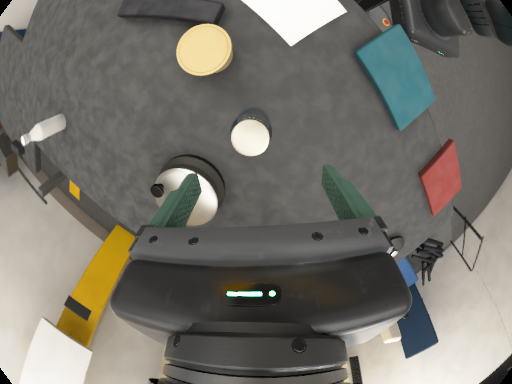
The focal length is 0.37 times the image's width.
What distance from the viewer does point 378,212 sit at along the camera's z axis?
552 mm

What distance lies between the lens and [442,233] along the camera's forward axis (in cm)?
164.1

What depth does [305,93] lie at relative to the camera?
1.228ft

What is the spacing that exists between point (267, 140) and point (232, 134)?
0.191ft

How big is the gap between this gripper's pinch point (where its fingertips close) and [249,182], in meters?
0.342

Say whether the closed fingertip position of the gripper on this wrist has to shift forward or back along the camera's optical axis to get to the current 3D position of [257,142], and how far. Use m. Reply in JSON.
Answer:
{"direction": "forward", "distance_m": 0.138}

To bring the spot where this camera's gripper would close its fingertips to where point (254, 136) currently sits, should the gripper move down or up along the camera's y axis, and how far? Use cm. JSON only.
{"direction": "up", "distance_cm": 7.8}

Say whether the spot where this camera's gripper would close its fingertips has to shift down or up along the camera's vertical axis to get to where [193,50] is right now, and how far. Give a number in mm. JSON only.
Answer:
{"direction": "up", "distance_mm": 243}

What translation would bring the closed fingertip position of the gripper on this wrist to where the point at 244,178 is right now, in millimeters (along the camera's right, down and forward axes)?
(-34, -24, 334)

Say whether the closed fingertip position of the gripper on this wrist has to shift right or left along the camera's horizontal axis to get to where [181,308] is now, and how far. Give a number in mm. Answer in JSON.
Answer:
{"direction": "left", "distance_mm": 26}

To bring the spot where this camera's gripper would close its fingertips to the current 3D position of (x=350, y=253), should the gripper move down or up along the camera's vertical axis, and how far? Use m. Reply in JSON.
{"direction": "down", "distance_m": 0.035}

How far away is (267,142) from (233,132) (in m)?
0.058

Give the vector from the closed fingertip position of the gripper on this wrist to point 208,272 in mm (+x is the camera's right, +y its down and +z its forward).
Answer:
(-20, 40, -105)

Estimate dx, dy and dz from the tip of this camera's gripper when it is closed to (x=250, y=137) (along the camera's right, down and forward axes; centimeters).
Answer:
(-1.3, -7.7, 13.4)

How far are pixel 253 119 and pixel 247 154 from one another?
6.1cm

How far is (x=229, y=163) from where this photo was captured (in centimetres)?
47.5

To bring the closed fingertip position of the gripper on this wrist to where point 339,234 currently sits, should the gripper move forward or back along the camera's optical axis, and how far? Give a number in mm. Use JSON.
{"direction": "back", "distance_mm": 95}

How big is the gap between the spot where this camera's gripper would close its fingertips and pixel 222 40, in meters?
0.274

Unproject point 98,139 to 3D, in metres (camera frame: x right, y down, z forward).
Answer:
(-0.499, -0.167, 0.429)

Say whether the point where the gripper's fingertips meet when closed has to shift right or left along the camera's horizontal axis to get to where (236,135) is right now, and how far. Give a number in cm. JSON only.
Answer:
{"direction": "left", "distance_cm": 3.5}
